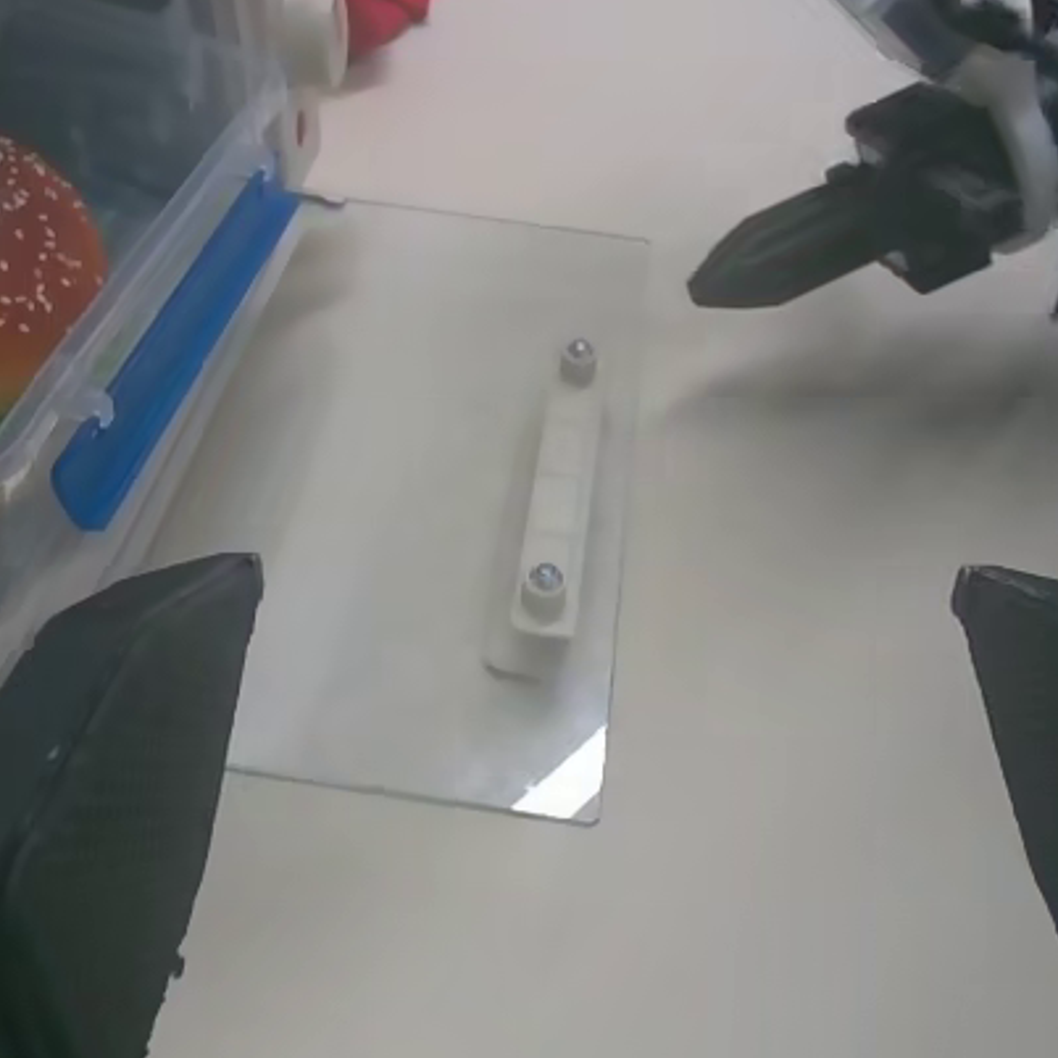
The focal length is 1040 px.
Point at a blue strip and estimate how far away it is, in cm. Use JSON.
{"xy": [103, 459], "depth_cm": 23.9}
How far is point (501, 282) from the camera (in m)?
0.402
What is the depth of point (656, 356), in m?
0.378
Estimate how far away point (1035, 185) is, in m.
0.321
